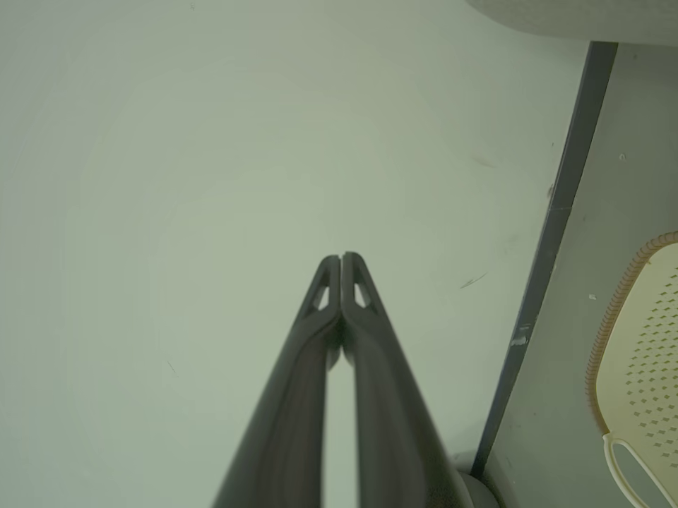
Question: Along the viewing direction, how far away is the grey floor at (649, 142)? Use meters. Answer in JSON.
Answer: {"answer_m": 0.459}

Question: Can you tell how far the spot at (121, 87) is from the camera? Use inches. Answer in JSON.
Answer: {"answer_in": 16.7}

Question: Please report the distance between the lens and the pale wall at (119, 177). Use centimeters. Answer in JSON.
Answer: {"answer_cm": 48.5}

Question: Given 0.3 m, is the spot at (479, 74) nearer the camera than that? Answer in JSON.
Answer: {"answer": false}

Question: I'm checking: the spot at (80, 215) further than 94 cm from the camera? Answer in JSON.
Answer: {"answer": false}

